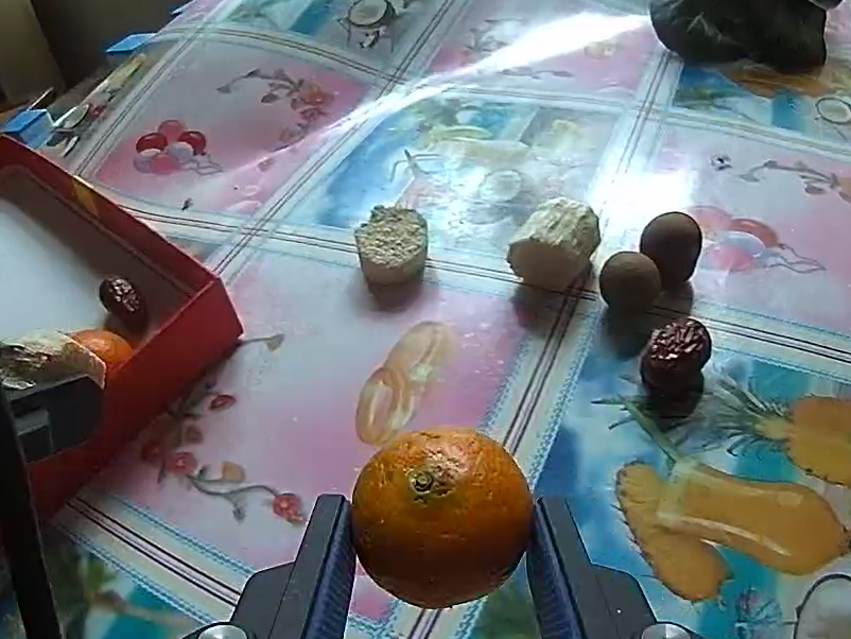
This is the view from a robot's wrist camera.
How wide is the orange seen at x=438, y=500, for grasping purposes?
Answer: 3.2 cm.
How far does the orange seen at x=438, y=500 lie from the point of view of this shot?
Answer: 10.9 cm.
